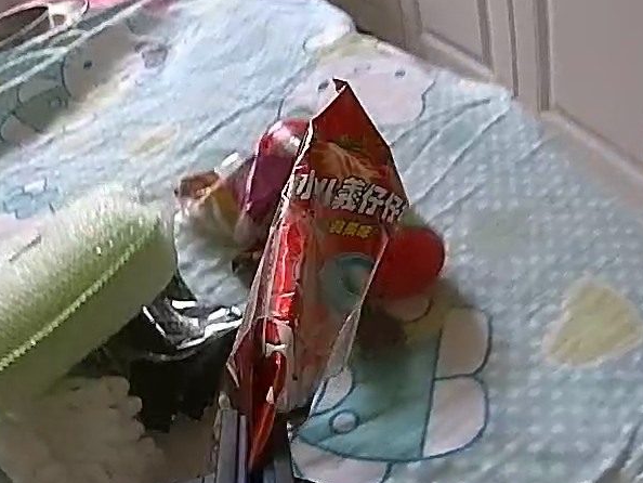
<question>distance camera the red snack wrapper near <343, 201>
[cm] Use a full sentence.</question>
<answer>The camera sees the red snack wrapper near <343, 201> at a depth of 14.4 centimetres.</answer>
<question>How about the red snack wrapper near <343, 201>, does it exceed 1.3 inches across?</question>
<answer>No</answer>
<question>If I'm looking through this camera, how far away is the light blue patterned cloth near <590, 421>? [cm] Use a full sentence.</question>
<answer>Relative to the camera, the light blue patterned cloth near <590, 421> sits at a depth of 16.8 centimetres.</answer>
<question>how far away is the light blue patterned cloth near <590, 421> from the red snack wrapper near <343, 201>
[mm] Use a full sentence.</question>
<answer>From the red snack wrapper near <343, 201> to the light blue patterned cloth near <590, 421> it is 99 millimetres.</answer>
